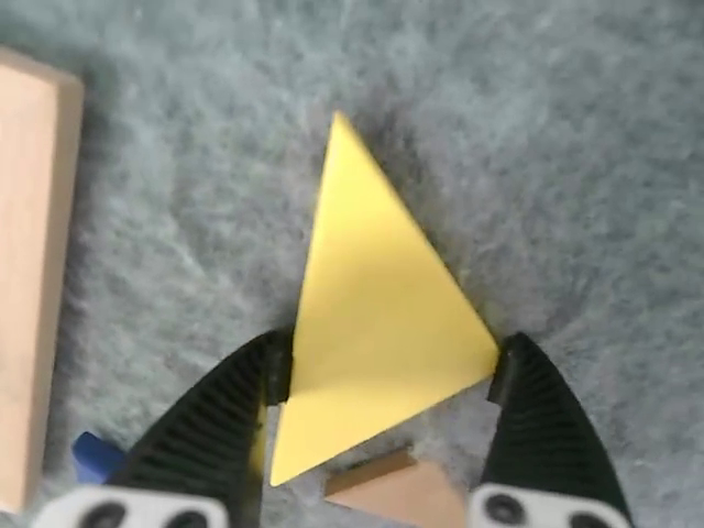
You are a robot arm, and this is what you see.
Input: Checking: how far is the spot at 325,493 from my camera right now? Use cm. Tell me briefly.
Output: The distance from the camera to the spot at 325,493 is 14.0 cm.
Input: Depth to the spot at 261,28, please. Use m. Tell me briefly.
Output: The distance from the camera to the spot at 261,28 is 0.089 m.
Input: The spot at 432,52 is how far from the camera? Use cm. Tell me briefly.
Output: The estimated depth of the spot at 432,52 from the camera is 9.0 cm.
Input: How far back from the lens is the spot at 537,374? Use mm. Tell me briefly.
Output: Looking through the camera, the spot at 537,374 is about 103 mm away.
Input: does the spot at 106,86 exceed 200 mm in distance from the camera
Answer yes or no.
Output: No.
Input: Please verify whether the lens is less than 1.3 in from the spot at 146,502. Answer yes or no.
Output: No.
